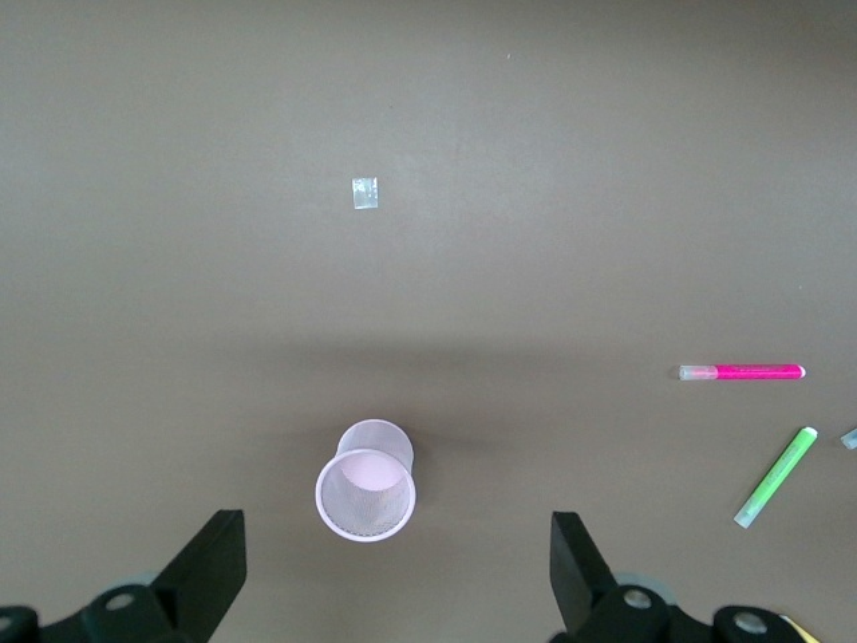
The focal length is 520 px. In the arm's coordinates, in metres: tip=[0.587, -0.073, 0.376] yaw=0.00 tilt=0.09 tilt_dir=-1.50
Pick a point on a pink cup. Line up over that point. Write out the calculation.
Pink cup: pixel (364, 480)
Where the gripper would land: (420, 323)
Gap right in the picture ≈ -0.064 m
Gap up in the picture ≈ -0.166 m
Picture right, in the arm's axes = (cos(yaw), sin(yaw)) = (cos(0.00), sin(0.00)) = (1.000, 0.000)
Picture up, in the arm's axes = (-sin(yaw), cos(yaw)) = (0.000, 1.000)
Move = gap right · picture right + gap up · picture up = -0.064 · (1.000, 0.000) + (-0.166) · (0.000, 1.000) = (-0.064, -0.166) m
Target = tip + move = (0.587, -0.073) + (-0.064, -0.166) = (0.523, -0.239) m
Length of the move = √((-0.064)² + (-0.166)²) = 0.178 m
Lined up before the move (within 0.02 m)? 0.178 ≥ 0.02, so no
